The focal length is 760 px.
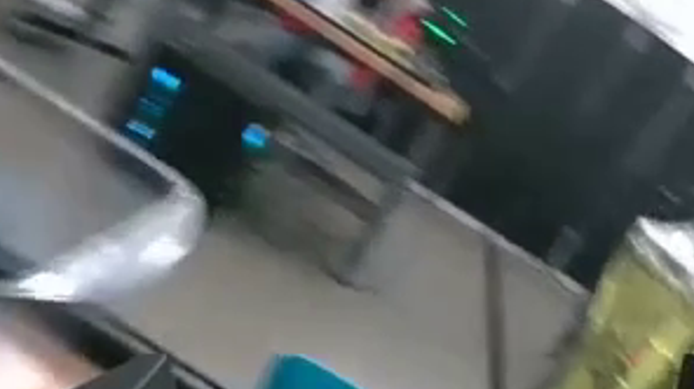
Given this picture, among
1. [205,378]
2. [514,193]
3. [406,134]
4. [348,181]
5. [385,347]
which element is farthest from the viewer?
[514,193]

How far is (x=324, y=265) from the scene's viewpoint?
3.104 metres

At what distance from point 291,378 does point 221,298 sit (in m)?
2.112

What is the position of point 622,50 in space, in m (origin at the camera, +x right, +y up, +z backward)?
(1.326, 0.688, -3.674)

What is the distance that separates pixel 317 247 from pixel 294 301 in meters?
0.578

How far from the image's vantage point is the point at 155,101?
2.830 m

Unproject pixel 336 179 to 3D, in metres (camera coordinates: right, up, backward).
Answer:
(-0.044, 0.064, -3.488)

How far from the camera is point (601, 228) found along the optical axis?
150.74 inches

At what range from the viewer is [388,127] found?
10.263 ft

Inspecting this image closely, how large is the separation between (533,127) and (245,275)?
72.33 inches

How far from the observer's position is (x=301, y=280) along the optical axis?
2851 millimetres

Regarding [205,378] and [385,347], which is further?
[385,347]

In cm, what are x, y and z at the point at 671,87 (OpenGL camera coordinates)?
(156.6, 51.0, -366.1)

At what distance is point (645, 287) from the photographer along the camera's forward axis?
0.818 ft

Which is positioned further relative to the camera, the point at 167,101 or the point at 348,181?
the point at 348,181

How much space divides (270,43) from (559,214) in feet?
5.550

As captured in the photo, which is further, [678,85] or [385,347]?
[678,85]

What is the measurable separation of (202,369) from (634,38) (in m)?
3.679

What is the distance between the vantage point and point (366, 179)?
3.484m

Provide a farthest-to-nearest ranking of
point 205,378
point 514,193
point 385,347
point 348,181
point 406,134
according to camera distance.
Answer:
point 514,193
point 348,181
point 406,134
point 385,347
point 205,378

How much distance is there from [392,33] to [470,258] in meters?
1.585

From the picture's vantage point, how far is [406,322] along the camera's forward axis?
119.92 inches

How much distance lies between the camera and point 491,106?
3.834 m
